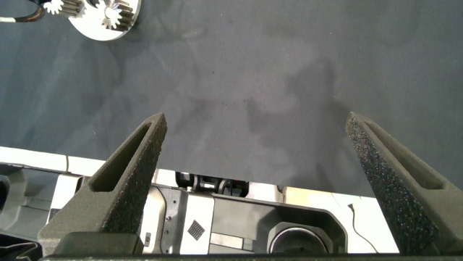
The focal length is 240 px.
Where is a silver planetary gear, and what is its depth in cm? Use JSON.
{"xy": [119, 22], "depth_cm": 30.7}
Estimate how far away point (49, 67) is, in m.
0.398
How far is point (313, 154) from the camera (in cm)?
31.6
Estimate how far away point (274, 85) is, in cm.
30.7
